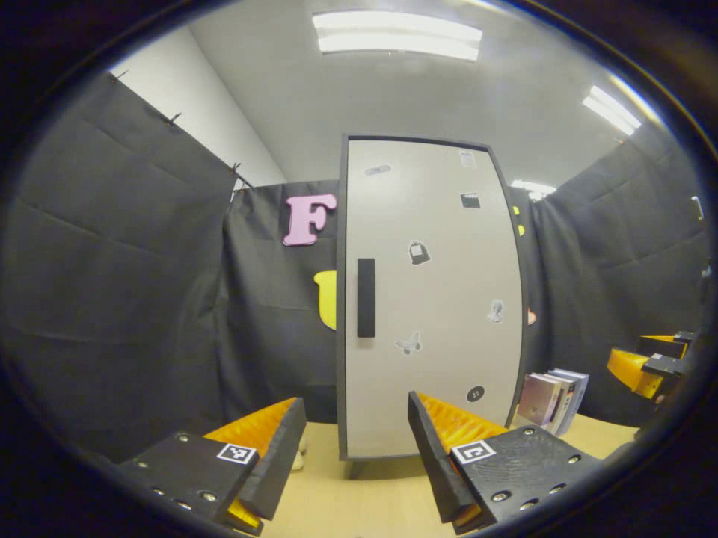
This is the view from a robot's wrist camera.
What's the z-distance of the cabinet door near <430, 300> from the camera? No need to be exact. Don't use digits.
forty-two centimetres
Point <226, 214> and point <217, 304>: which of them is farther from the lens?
point <226, 214>
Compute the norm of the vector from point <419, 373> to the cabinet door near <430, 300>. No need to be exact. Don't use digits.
fifteen centimetres
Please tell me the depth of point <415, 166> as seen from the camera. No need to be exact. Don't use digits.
forty-nine centimetres
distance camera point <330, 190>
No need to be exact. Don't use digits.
one hundred thirty centimetres
